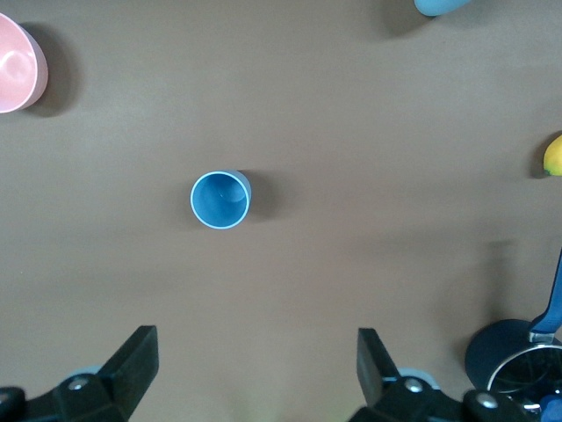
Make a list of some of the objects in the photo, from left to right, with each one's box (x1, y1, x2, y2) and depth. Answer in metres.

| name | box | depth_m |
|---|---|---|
| pink bowl | [0, 13, 48, 113] | 0.509 |
| light blue object | [67, 365, 102, 379] | 0.653 |
| light blue object | [191, 170, 251, 229] | 0.555 |

